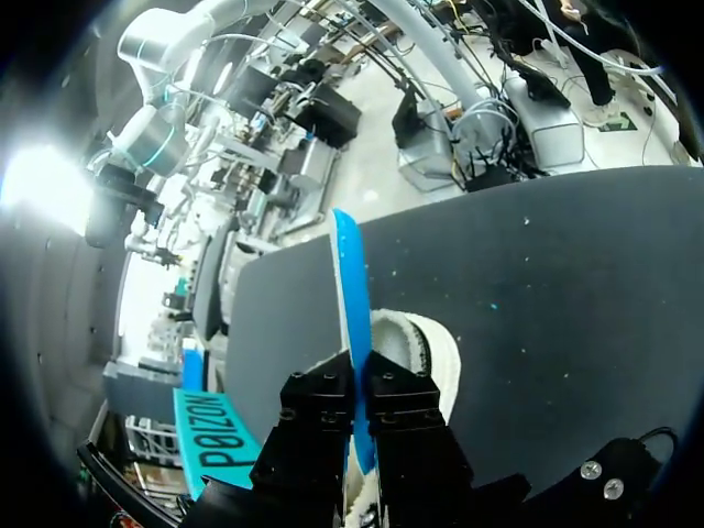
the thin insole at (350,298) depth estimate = 101 mm
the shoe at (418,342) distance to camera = 128 mm
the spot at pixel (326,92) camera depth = 1604 mm
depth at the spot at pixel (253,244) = 1246 mm
